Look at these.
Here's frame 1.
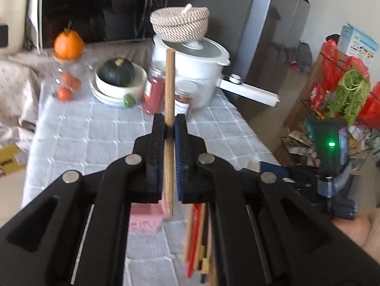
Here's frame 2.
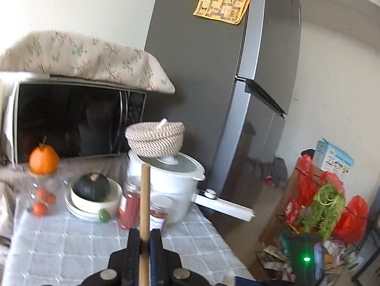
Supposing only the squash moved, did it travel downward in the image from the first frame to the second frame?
yes
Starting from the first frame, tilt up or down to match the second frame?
up
